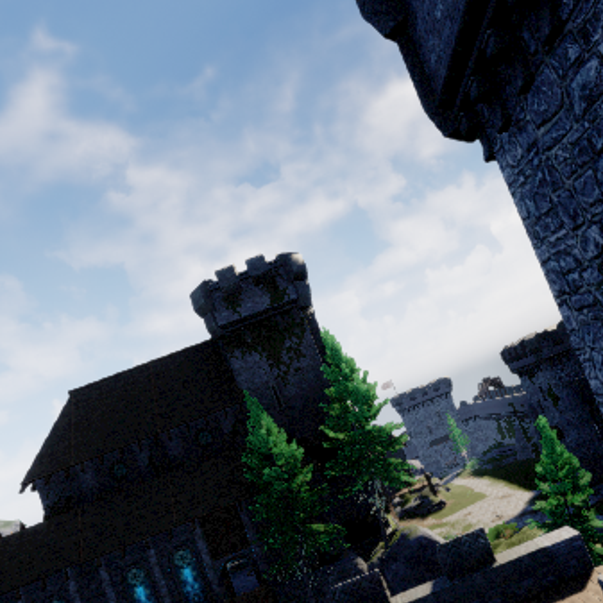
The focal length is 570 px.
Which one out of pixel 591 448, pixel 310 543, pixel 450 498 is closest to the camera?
pixel 310 543

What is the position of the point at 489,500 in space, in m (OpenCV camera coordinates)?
(23.22, 24.64, 65.92)

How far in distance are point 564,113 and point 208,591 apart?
34622 millimetres

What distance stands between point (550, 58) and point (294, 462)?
91.0ft

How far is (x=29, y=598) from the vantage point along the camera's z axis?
3467cm

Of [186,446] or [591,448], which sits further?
[591,448]

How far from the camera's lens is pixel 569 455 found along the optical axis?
32.5m

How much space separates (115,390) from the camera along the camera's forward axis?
139ft

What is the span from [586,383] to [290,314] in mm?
36502

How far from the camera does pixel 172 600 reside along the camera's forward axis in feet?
111

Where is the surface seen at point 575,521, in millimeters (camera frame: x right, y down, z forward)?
(16053, 12935, 30620)

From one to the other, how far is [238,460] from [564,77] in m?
33.1

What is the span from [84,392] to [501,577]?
3599 cm

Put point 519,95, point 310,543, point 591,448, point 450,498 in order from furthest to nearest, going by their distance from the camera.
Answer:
1. point 450,498
2. point 591,448
3. point 310,543
4. point 519,95

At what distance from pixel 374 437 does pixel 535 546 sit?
60.8ft

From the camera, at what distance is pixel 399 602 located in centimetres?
1384

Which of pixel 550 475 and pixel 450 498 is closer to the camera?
pixel 550 475

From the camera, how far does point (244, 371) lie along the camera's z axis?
39746 millimetres

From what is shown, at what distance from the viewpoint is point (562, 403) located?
5911 cm

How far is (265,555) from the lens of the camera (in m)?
33.9

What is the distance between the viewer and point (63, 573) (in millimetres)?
34849

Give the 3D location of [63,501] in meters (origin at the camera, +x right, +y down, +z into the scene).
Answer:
(-15.66, 13.60, 38.74)

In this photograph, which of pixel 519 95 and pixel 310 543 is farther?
pixel 310 543
